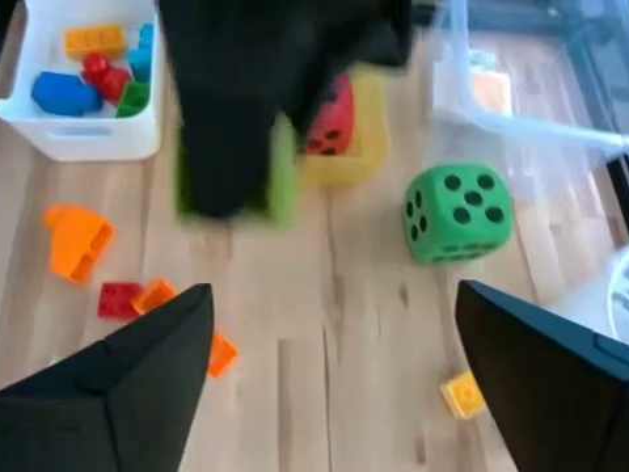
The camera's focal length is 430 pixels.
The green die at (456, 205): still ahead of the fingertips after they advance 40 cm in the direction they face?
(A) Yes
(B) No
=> B
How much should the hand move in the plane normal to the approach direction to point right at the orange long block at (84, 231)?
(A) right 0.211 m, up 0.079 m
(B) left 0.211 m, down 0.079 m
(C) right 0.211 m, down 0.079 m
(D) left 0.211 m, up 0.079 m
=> B
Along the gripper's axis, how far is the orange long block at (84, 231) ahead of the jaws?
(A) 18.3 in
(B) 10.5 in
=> B
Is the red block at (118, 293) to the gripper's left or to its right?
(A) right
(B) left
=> B
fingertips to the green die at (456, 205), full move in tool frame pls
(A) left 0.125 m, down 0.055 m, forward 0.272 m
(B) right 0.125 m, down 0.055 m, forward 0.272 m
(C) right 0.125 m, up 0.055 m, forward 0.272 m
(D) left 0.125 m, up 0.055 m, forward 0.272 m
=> B
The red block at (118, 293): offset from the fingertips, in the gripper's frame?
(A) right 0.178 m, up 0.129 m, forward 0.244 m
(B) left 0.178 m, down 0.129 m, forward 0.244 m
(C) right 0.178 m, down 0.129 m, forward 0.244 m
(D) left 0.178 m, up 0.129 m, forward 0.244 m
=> B
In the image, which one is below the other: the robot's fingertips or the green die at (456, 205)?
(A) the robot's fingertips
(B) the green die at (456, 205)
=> A
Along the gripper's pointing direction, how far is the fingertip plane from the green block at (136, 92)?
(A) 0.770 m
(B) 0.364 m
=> B
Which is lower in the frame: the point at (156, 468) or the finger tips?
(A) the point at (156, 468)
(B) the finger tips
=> A
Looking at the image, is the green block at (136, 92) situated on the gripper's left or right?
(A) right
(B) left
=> B
